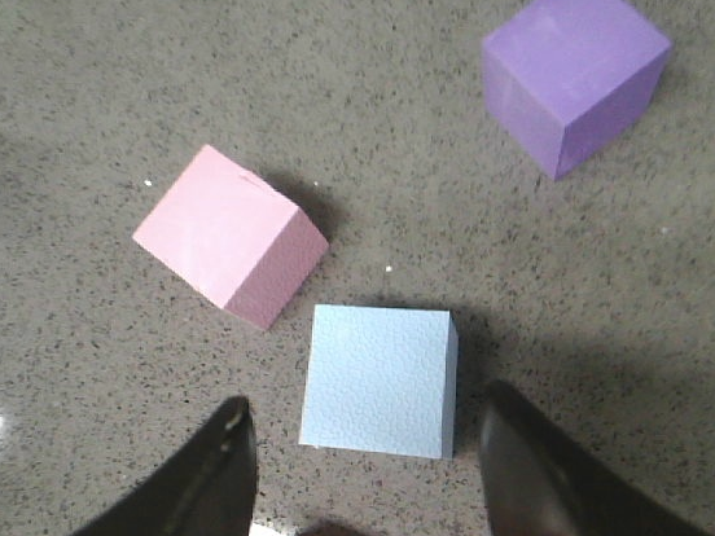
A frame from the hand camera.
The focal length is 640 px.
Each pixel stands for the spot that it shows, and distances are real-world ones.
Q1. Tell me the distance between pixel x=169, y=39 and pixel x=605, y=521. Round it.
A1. 0.42 metres.

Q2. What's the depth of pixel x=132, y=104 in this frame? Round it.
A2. 0.41 metres.

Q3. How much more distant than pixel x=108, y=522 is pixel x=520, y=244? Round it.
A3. 0.26 metres.

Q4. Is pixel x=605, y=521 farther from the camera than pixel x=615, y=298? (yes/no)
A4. No.

